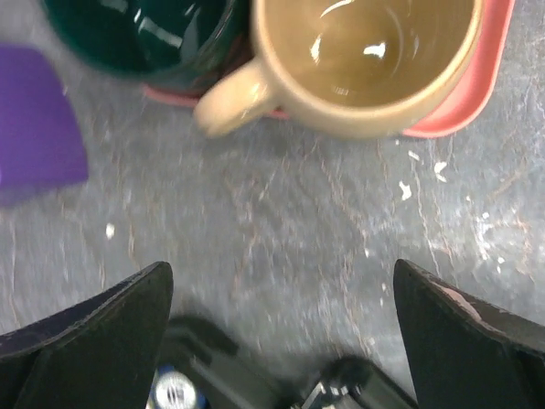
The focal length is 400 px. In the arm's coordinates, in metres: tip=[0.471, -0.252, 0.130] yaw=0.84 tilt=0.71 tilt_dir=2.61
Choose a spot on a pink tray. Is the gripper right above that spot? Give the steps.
Pink tray: pixel (461, 107)
Where the gripper would land: (311, 216)
Gap right in the image ~ 0.087 m
Gap up in the image ~ 0.067 m
Image right, in the arm's axes = (cos(yaw), sin(yaw)) = (cos(0.84), sin(0.84)) = (0.667, 0.745)
Image up, in the arm's axes = (-sin(yaw), cos(yaw)) = (-0.745, 0.667)
Move = gap right * image right + gap up * image up = 0.087 * (0.667, 0.745) + 0.067 * (-0.745, 0.667) = (0.008, 0.110) m
Target = tip + move = (0.471, -0.252) + (0.008, 0.110) = (0.479, -0.142) m
Length of the move = sqrt(0.008**2 + 0.110**2) = 0.110 m
Lined up (within 0.02 m)? 0.110 >= 0.02, so no
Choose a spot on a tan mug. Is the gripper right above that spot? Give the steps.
Tan mug: pixel (358, 64)
Where the gripper would land: (311, 216)
Gap right in the image ~ 0.028 m
Gap up in the image ~ 0.092 m
Image right, in the arm's axes = (cos(yaw), sin(yaw)) = (cos(0.84), sin(0.84)) = (0.667, 0.745)
Image up, in the arm's axes = (-sin(yaw), cos(yaw)) = (-0.745, 0.667)
Move = gap right * image right + gap up * image up = 0.028 * (0.667, 0.745) + 0.092 * (-0.745, 0.667) = (-0.050, 0.082) m
Target = tip + move = (0.471, -0.252) + (-0.050, 0.082) = (0.421, -0.170) m
Length of the move = sqrt((-0.050)**2 + 0.082**2) = 0.096 m
Lined up (within 0.02 m)? 0.096 >= 0.02, so no
